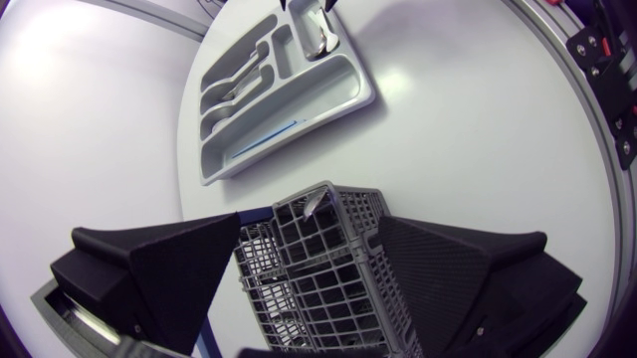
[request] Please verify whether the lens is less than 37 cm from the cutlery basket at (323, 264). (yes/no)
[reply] Yes.
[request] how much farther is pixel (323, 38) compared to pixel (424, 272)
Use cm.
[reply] 26.6 cm.
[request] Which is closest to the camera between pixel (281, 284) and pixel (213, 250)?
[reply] Pixel (213, 250).
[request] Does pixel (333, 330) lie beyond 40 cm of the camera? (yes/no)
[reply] No.
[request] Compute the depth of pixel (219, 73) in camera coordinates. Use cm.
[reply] 48.5 cm.
